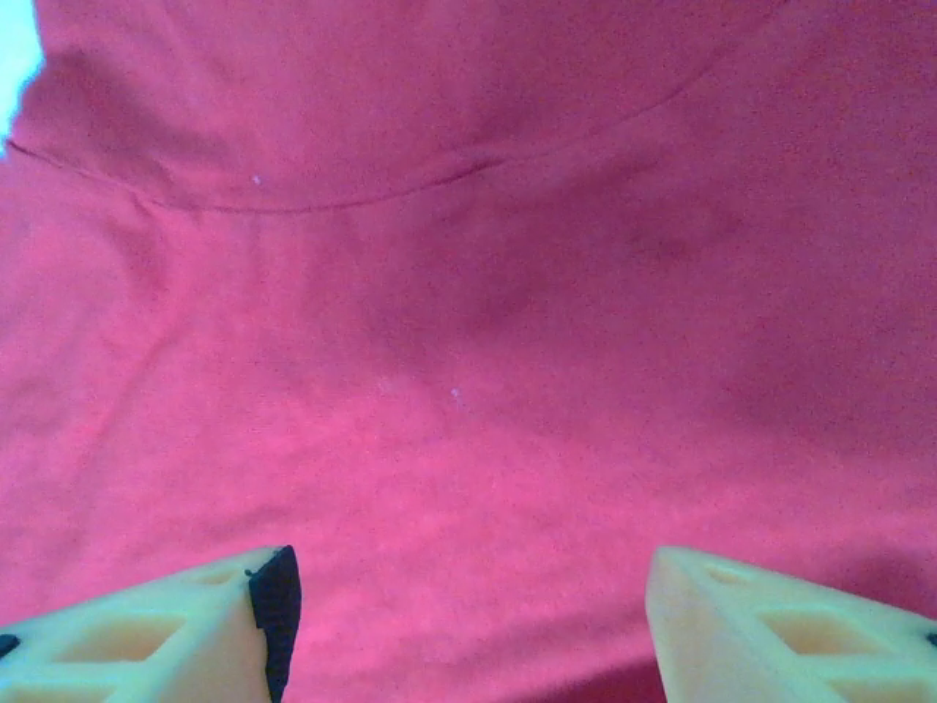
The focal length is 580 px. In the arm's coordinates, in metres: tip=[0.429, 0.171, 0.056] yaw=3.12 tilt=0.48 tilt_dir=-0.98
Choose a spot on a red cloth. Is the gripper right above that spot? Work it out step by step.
Red cloth: pixel (476, 303)
Where the gripper would land: (523, 499)
Offset right in the image: about -0.010 m
Offset up in the image: about 0.045 m
Image right, in the arm's axes = (cos(yaw), sin(yaw)) = (cos(3.12), sin(3.12)) = (-1.000, 0.022)
Image up, in the arm's axes = (-sin(yaw), cos(yaw)) = (-0.022, -1.000)
Move = offset right * image right + offset up * image up = -0.010 * (-1.000, 0.022) + 0.045 * (-0.022, -1.000) = (0.009, -0.045) m
Target = tip + move = (0.429, 0.171) + (0.009, -0.045) = (0.438, 0.126) m
Distance to move = sqrt(0.009^2 + (-0.045)^2) = 0.046 m
Lined up (within 0.02 m)? 0.046 >= 0.02, so no
